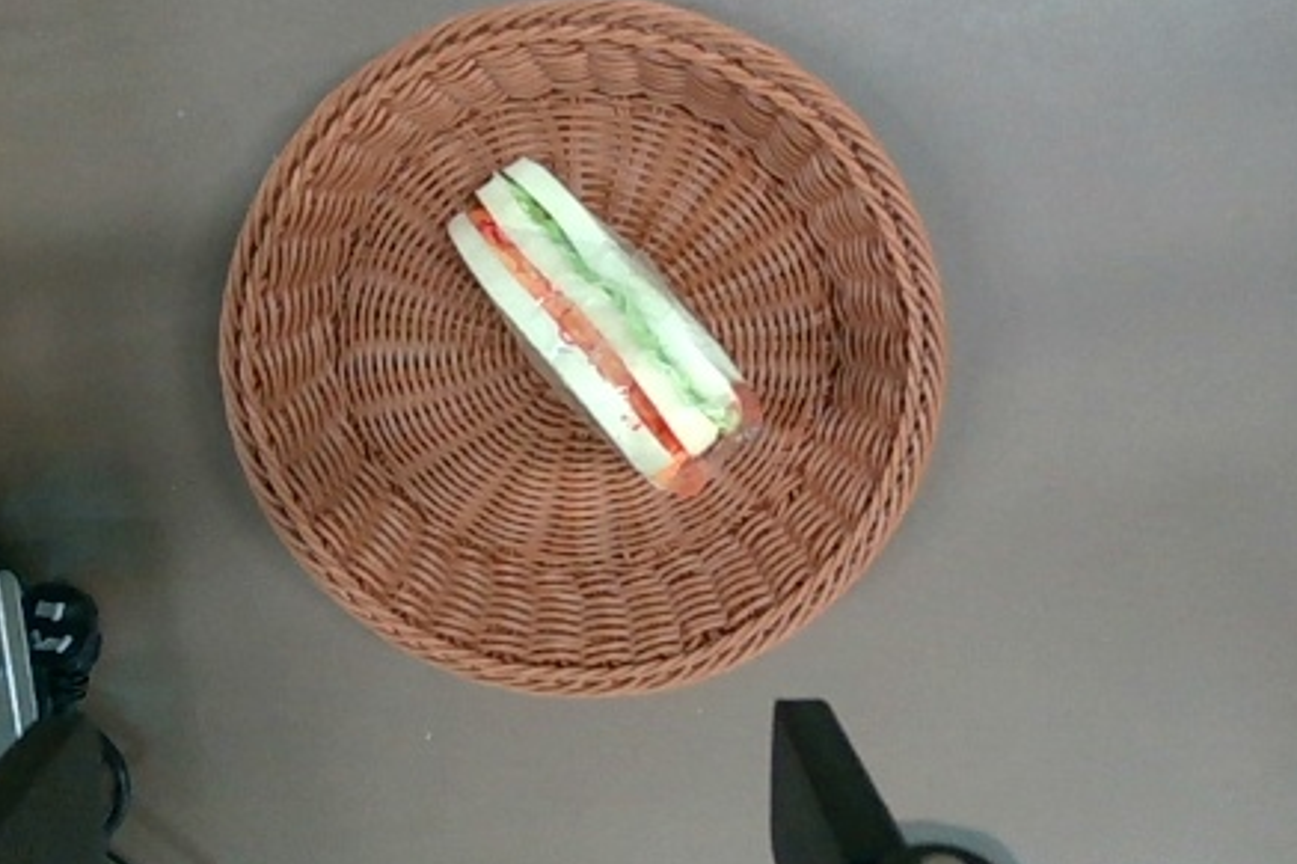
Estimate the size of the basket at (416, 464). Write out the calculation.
Actual span ≈ 29.4 cm
Edge pixels: (221, 347), (945, 347)
Span in pixels = 945 - 221 = 724 px
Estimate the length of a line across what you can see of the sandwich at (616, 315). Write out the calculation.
Actual span ≈ 5.5 cm
Edge pixels: (550, 375), (660, 276)
Span in pixels = sqrt((660 - 550)^2 + (375 - 276)^2) = 148 px
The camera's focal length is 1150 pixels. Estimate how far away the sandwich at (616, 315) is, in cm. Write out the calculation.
Depth = focal length * actual span / span in pixels = 1150 * 5.5 / 148 = 42.7 cm
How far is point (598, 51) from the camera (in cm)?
44.8
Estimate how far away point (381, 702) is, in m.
0.568
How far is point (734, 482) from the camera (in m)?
0.528
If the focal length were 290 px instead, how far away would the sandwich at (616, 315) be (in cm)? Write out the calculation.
Depth = focal length * actual span / span in pixels = 290 * 5.5 / 148 = 10.8 cm
